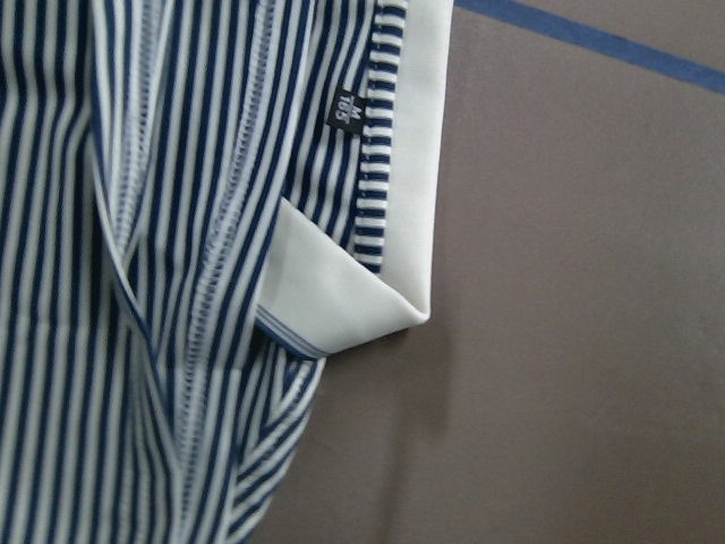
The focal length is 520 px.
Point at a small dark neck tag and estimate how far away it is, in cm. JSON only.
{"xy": [346, 116], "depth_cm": 19.7}
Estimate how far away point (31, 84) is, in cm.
17.5
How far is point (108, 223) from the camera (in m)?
0.174
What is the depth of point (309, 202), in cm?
19.4
